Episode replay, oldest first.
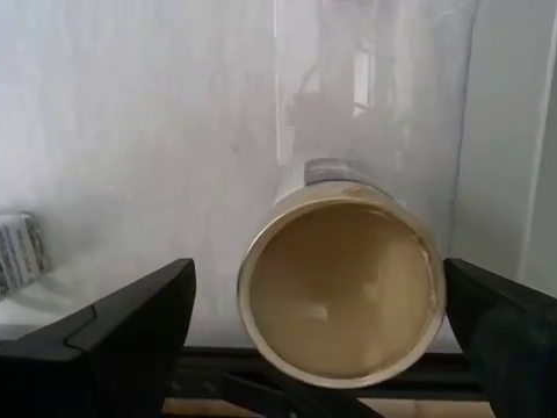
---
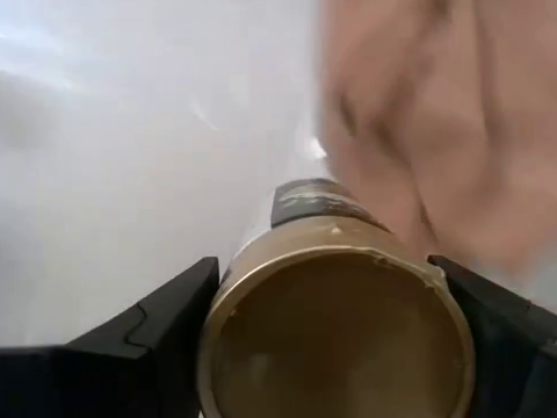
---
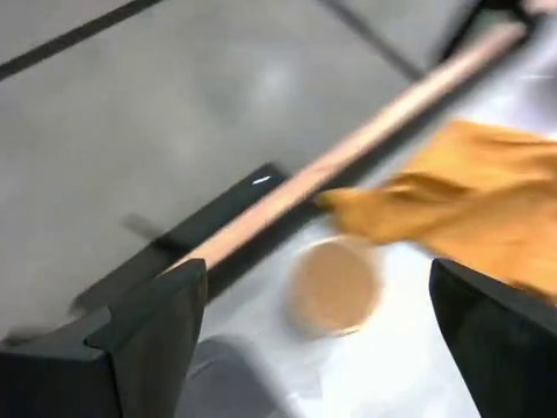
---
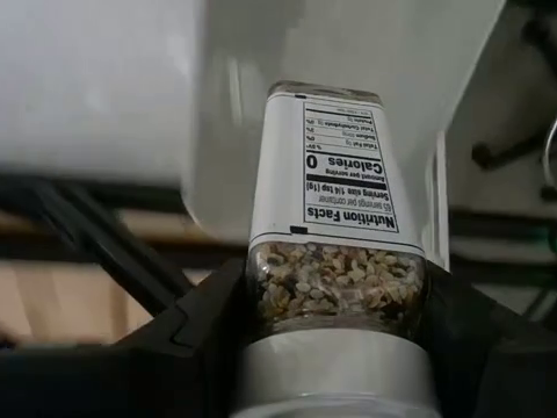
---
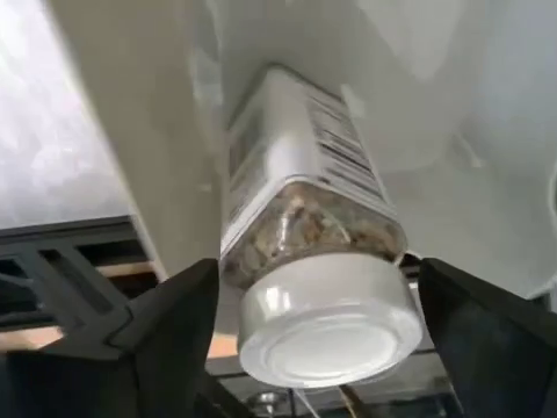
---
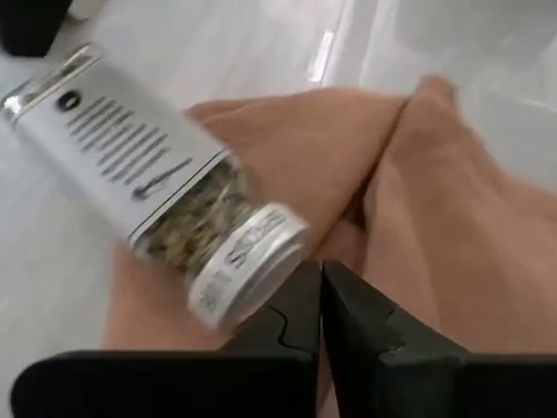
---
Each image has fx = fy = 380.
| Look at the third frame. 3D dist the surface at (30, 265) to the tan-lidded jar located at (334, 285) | 1.22 metres. |
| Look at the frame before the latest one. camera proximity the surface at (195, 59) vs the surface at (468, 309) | The surface at (468, 309). |
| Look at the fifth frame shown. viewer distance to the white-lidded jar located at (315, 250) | 0.09 metres. |
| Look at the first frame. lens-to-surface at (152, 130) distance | 0.22 metres. |
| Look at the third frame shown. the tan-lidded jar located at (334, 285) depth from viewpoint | 0.22 metres. |
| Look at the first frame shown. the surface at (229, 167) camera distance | 0.22 metres. |
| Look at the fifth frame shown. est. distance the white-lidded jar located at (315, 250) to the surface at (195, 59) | 0.10 metres. |
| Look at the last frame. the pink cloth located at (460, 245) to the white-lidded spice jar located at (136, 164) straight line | 0.12 metres. |
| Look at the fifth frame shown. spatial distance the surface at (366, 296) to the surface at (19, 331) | 0.28 metres. |
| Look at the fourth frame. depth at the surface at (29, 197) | 0.26 metres. |
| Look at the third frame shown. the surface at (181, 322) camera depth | 0.09 metres. |
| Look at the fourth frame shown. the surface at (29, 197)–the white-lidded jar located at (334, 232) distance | 0.26 metres. |
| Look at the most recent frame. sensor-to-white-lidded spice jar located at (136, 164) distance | 0.12 metres. |
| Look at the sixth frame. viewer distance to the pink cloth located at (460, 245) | 0.15 metres. |
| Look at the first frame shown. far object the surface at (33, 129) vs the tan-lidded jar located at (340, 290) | The surface at (33, 129). |
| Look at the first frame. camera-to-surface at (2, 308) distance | 0.25 metres. |
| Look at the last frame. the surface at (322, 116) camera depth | 0.16 metres. |
